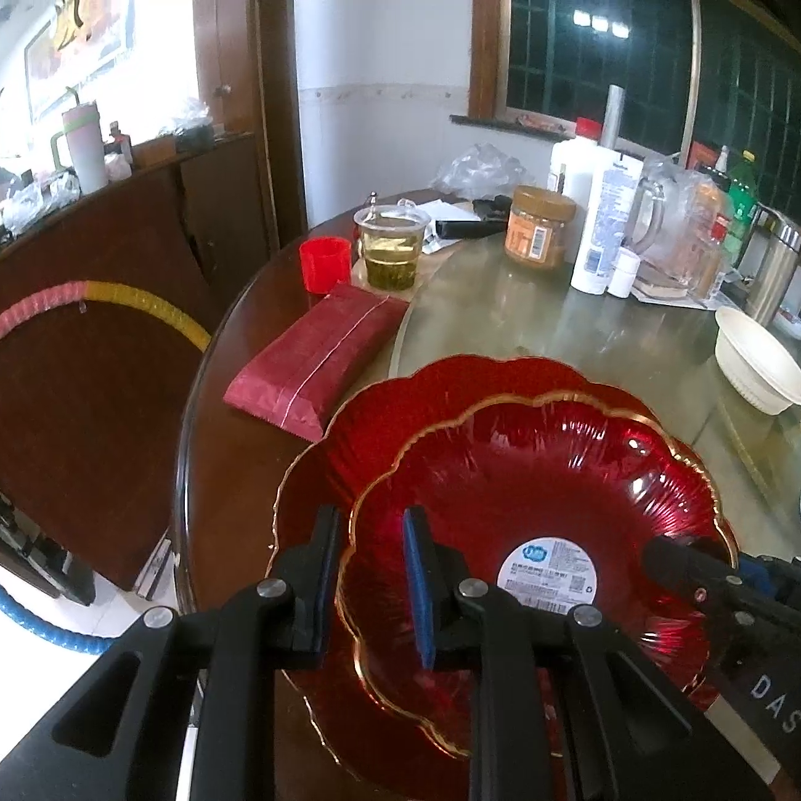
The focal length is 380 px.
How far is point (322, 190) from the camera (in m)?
1.570
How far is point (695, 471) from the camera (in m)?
0.124
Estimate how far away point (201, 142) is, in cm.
83.8
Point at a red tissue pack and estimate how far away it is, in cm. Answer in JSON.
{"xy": [320, 364], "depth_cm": 27.5}
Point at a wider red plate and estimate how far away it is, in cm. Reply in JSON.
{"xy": [333, 456], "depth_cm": 15.2}
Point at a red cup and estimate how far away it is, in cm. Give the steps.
Location: (325, 264)
Edge pixels: (300, 266), (351, 266)
Size in the image = 351 - 300 = 51 px
Actual size ≈ 5.1 cm
Distance = focal length · actual size / size in the image = 380 · 5.1 / 51 = 38.0 cm
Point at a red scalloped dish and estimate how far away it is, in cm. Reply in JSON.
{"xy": [530, 487], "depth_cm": 16.0}
